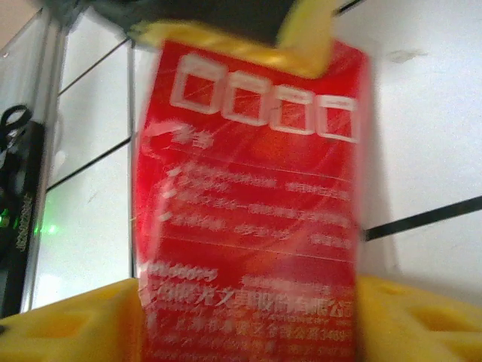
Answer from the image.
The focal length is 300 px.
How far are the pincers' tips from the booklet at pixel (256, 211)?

2.8 centimetres

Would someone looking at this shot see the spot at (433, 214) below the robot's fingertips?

no

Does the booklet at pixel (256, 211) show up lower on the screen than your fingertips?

no

